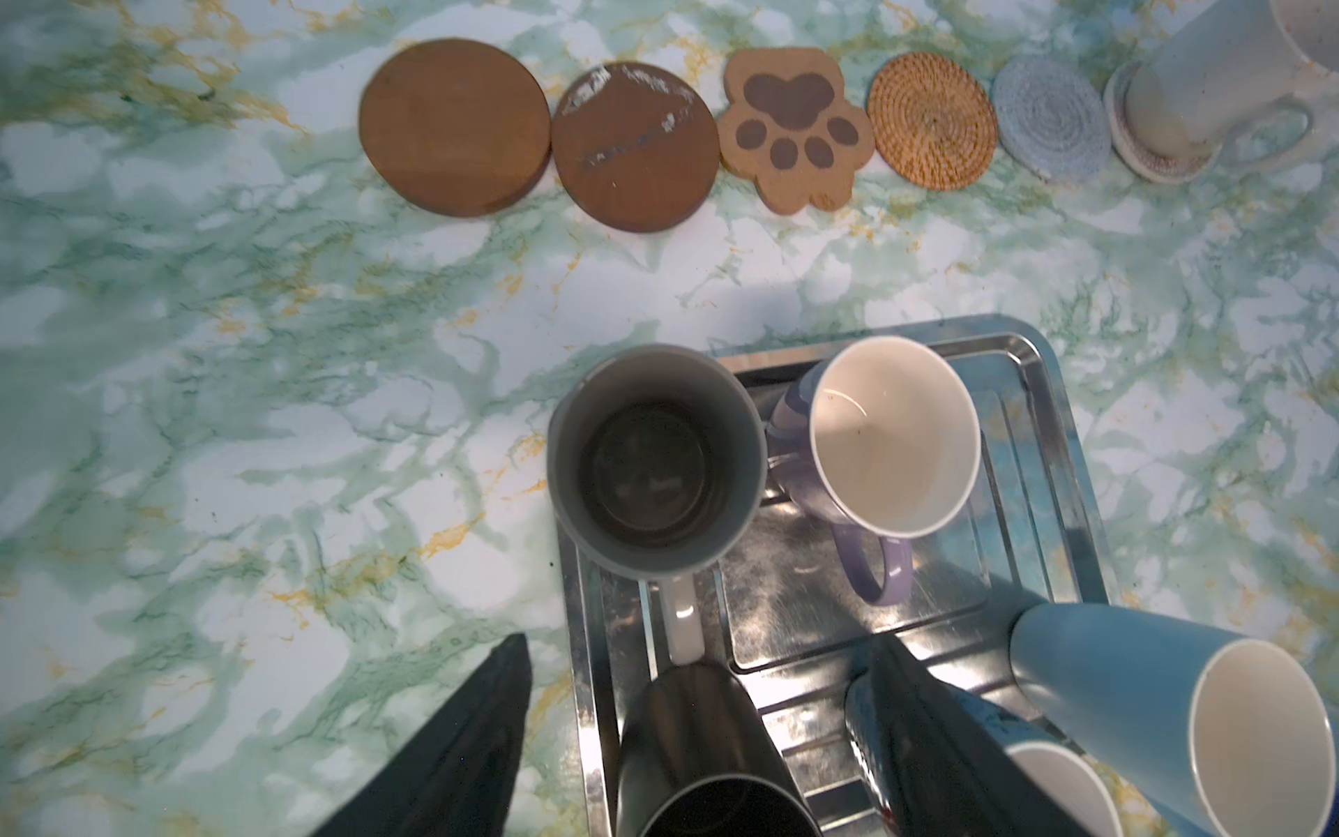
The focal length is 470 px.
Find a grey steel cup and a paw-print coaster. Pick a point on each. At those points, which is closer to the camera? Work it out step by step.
Grey steel cup: pixel (704, 777), depth ≈ 17.3 cm
Paw-print coaster: pixel (797, 137), depth ≈ 33.2 cm
Depths: 17.3 < 33.2
Answer: grey steel cup
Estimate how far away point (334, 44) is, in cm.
29.4
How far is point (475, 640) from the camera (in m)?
0.25
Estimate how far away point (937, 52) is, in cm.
37.5
